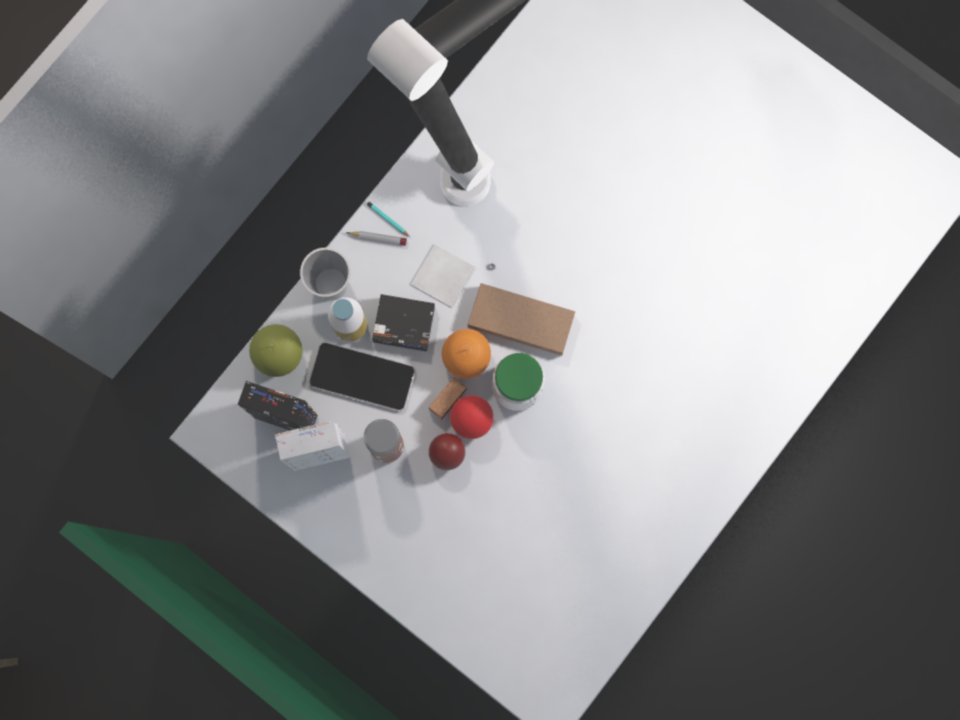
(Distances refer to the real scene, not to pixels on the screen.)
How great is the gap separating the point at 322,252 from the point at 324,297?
0.225 ft

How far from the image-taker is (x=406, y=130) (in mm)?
3122

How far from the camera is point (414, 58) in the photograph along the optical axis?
1614 mm

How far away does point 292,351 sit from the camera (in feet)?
7.341

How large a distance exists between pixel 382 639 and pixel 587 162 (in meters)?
1.119

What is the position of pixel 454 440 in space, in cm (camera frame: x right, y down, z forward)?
(-3.8, 12.1, 223.1)

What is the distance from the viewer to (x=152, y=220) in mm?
2629

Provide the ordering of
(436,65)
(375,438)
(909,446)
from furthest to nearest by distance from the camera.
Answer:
(909,446) > (375,438) > (436,65)

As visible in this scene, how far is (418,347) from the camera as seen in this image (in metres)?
2.275

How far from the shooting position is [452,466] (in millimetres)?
2233

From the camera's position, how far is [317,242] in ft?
10.113

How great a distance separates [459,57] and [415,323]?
1.050m

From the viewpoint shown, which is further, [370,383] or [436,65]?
[370,383]

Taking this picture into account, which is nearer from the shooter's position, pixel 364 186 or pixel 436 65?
pixel 436 65

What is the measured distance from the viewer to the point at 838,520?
2.992 meters

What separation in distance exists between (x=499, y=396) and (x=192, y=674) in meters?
1.098

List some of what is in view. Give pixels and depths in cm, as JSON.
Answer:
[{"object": "box", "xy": [521, 319], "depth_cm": 228.4}, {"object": "cup", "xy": [326, 273], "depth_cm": 231.8}]

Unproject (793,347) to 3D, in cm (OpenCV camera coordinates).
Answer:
(48.8, -1.9, 230.5)
